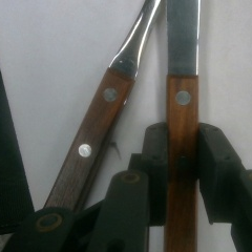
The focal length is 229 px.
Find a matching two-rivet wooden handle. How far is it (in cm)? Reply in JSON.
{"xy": [91, 142], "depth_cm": 10.3}
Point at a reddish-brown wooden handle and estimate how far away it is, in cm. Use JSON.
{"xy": [181, 136], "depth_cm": 8.8}
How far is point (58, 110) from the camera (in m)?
0.110
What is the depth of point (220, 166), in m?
0.070
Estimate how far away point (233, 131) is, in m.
0.113
